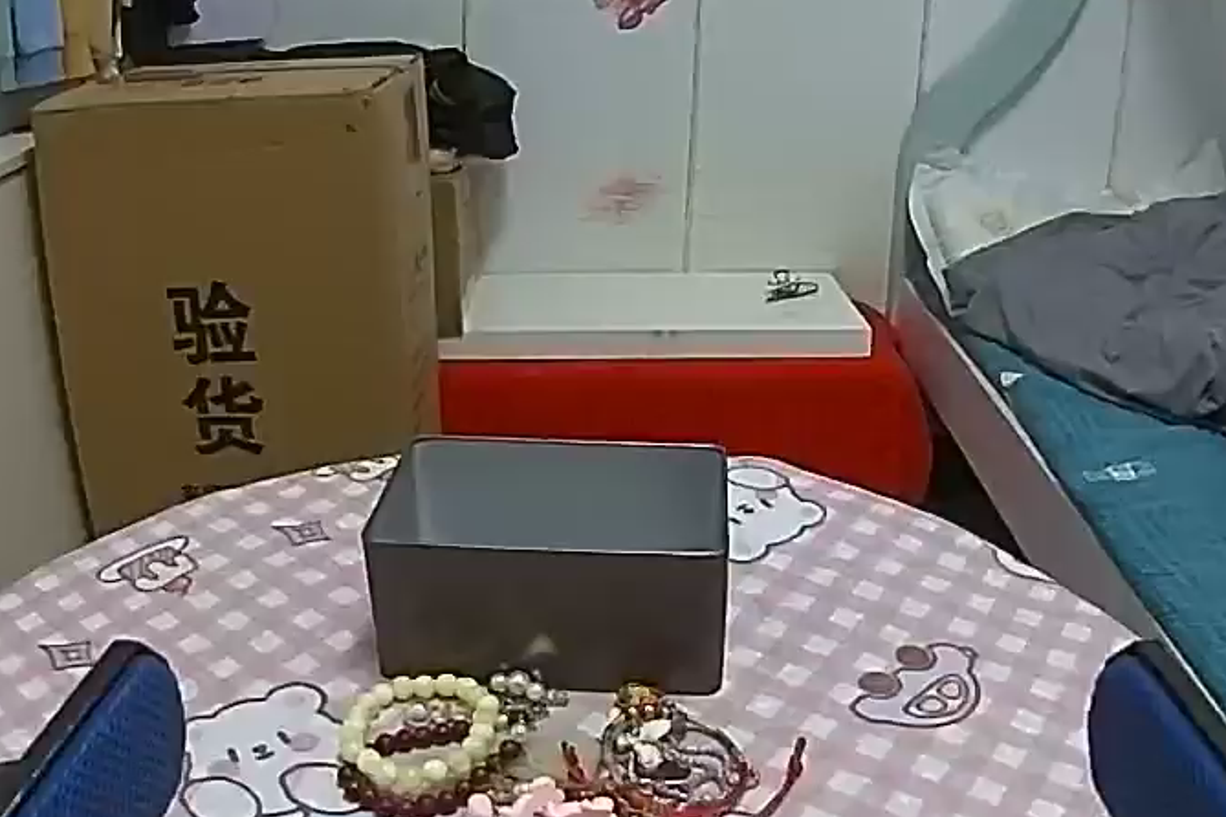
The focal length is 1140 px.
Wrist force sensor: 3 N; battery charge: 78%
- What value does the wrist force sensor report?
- The wrist force sensor reports 3 N.
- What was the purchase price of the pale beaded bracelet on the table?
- The photo cannot show that.
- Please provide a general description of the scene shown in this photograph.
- A round table with a pink and white checked cover decorated with cartoon bears holds a grey open box and a pile of beaded bracelets. Behind it are a cardboard box with Chinese characters, a red object with a white panel on top, and a bed with teal and grey bedding. Blue gripper pads are visible at the left and right edges.
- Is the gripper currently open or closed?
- It is open.
- need width of the grey open metal box located at (547, 561)
- 141 millimetres
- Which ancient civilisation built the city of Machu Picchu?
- The Inca civilisation.
